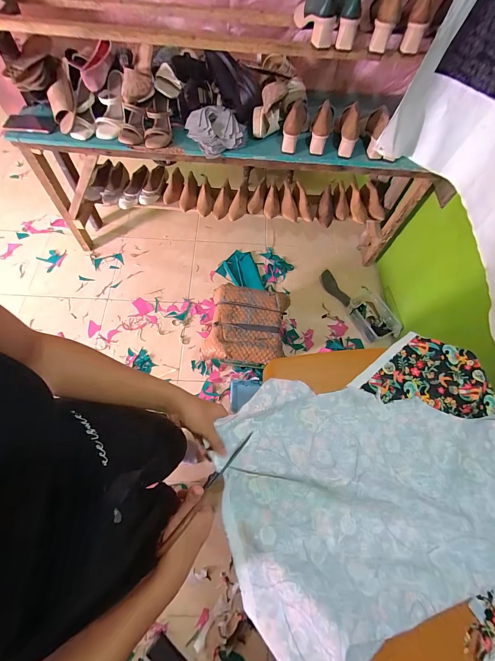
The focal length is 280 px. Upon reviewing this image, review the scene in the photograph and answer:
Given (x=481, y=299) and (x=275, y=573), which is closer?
(x=275, y=573)

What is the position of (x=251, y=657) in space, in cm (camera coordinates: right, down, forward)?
(1.3, 106.8, 91.3)

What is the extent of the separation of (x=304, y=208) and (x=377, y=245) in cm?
43.1

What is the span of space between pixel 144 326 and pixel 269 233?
86.4 centimetres

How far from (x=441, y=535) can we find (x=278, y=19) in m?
1.49

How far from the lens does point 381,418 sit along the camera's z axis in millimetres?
539

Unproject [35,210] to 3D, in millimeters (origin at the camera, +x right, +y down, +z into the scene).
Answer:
(-1257, -709, 1656)

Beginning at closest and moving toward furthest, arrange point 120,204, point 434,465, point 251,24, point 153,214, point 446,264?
1. point 434,465
2. point 251,24
3. point 446,264
4. point 120,204
5. point 153,214

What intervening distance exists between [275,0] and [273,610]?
1.85 metres

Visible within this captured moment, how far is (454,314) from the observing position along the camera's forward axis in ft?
3.82

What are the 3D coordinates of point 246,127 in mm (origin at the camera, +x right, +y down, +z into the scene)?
(-5, -735, 1011)

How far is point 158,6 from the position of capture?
909 mm

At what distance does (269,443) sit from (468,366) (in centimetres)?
46.2

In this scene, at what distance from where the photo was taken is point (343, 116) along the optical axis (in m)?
1.06

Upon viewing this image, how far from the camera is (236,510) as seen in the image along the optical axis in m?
0.48

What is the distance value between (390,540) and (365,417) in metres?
0.19

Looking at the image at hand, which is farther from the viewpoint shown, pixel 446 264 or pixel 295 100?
pixel 446 264

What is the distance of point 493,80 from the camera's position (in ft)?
2.80

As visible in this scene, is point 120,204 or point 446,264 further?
point 120,204

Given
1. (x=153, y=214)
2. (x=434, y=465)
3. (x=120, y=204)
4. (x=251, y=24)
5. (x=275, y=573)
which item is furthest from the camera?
(x=153, y=214)

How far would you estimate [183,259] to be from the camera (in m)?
1.54

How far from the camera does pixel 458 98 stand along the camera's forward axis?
912mm

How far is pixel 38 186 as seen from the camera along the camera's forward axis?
1.74 m
